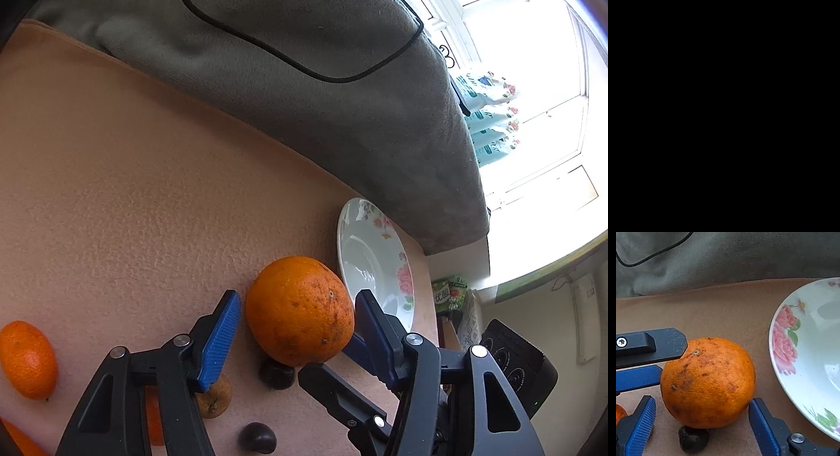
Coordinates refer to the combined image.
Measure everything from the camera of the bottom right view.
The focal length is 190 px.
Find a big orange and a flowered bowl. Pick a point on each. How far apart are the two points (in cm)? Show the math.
Big orange: at (707, 383), depth ~ 11.3 cm
Flowered bowl: at (788, 343), depth ~ 14.4 cm
Offset across the image ~ 7.3 cm
Depth offset = 14.4 - 11.3 = 3.1 cm
Distance = sqrt(offset across the image**2 + depth offset**2) = sqrt(7.3**2 + 3.1**2) = 7.9 cm
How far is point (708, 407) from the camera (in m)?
0.111
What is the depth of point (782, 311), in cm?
15.8
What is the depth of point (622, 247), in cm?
25.9
